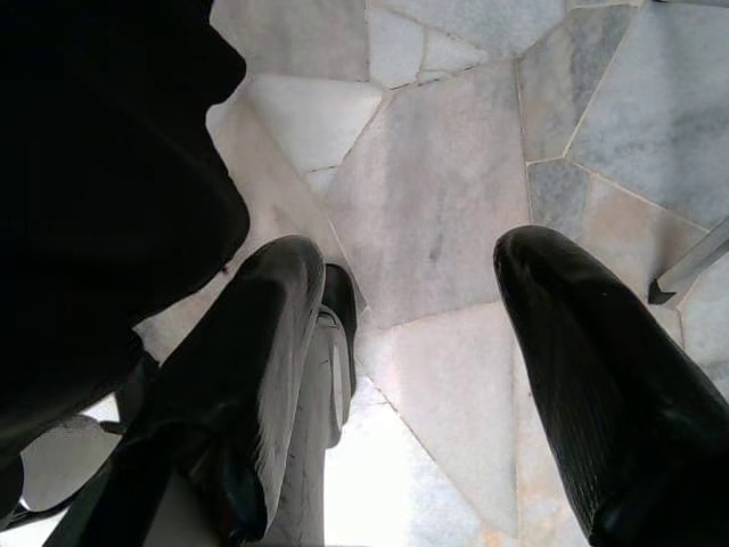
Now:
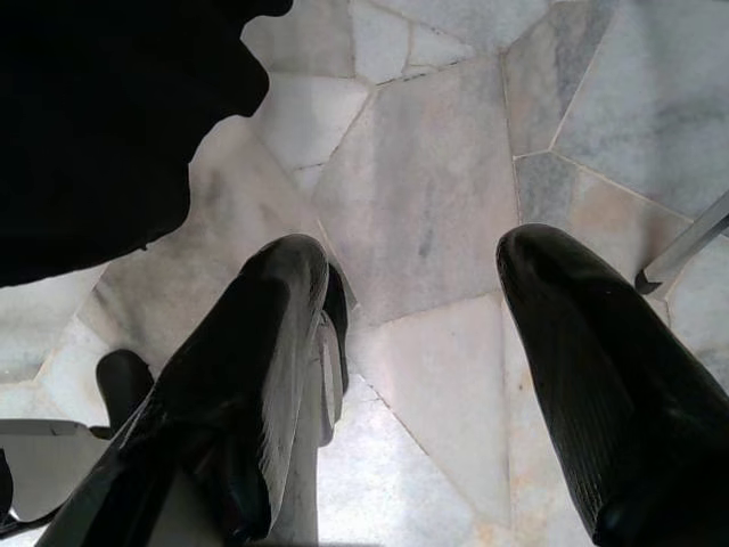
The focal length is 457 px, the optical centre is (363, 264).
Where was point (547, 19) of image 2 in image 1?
[563, 26]
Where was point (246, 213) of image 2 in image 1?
[259, 214]
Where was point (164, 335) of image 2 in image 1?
[174, 334]
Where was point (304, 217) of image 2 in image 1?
[316, 219]
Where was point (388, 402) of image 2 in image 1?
[396, 406]
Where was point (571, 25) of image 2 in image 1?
[587, 32]
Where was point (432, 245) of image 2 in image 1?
[443, 250]
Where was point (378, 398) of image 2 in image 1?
[386, 401]
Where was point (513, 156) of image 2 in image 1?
[525, 162]
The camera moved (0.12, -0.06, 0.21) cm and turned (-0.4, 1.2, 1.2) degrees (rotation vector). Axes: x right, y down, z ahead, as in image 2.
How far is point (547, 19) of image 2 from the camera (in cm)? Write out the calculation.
In image 1: (563, 26)
Lens distortion: small
Without the rotation = (563, 26) rotated by (0.4, -1.2, -1.2) degrees = (547, 20)
Shift in y = 20 - 19 = 1 px, too small to triangulate
Depth ≈ 63.5 cm
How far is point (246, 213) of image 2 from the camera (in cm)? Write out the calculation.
In image 1: (259, 214)
Lens distortion: small
Without the rotation = (259, 214) rotated by (0.4, -1.2, -1.2) degrees = (248, 213)
Shift in x = 248 - 246 = 2 px, too small to triangulate
Depth ≈ 63.7 cm
